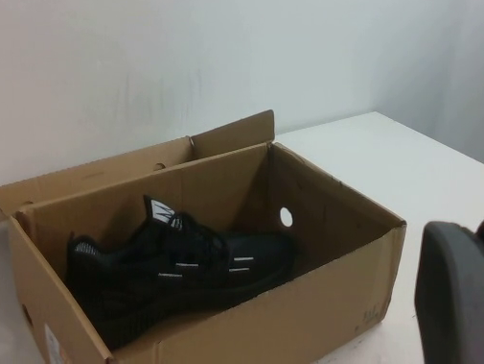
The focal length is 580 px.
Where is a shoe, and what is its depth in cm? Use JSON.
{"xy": [176, 267], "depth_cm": 57.7}
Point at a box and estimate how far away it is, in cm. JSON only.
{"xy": [232, 183], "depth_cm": 70.2}
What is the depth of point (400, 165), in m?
0.95
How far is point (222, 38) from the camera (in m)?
0.89
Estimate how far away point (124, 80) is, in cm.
82.7
